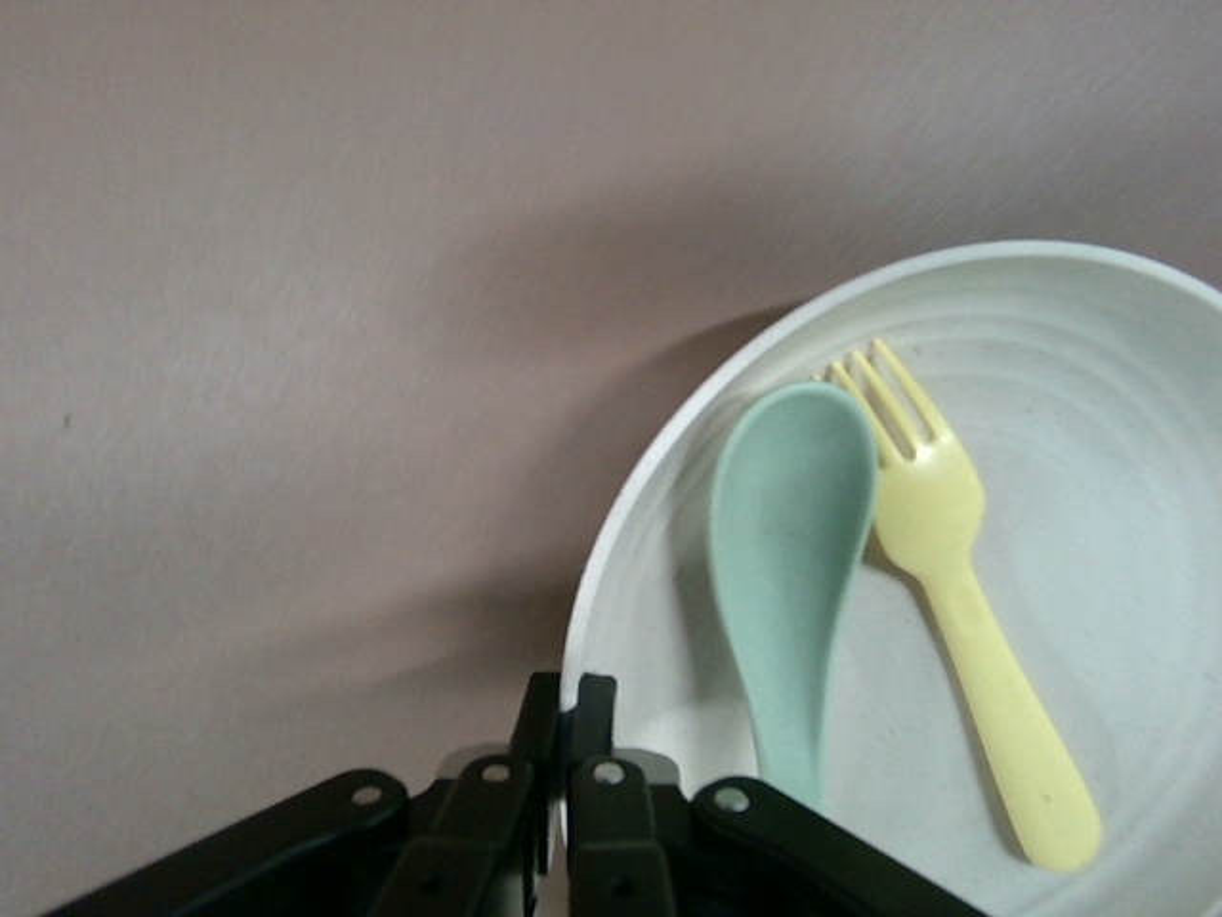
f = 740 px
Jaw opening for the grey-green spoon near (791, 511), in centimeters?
3.2 cm.
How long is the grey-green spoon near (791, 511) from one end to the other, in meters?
0.081 m.
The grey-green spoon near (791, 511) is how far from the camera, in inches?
6.7 in.
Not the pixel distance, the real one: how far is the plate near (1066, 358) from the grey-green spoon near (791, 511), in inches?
2.9 in.
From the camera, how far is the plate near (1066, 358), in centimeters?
17.1 cm.
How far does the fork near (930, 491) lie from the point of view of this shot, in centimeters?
17.7 cm.
